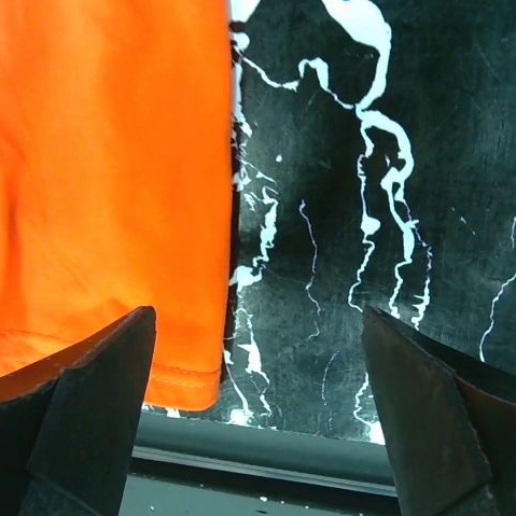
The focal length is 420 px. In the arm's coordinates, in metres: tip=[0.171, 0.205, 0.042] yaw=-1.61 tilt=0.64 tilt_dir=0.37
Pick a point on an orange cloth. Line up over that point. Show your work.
Orange cloth: pixel (70, 119)
Where the gripper would land: (278, 287)
Error right in the picture ≈ -0.083 m
Error up in the picture ≈ 0.069 m
Picture right, in the arm's axes = (cos(yaw), sin(yaw)) = (cos(-1.61), sin(-1.61)) = (-0.039, -0.999)
Picture up, in the arm's axes = (-sin(yaw), cos(yaw)) = (0.999, -0.039)
Move = error right · picture right + error up · picture up = -0.083 · (-0.039, -0.999) + 0.069 · (0.999, -0.039) = (0.072, 0.080) m
Target = tip + move = (0.171, 0.205) + (0.072, 0.080) = (0.243, 0.285) m
Distance to move = √(0.072² + 0.080²) = 0.108 m
Lined up already (within 0.02 m)? 0.108 ≥ 0.02, so no
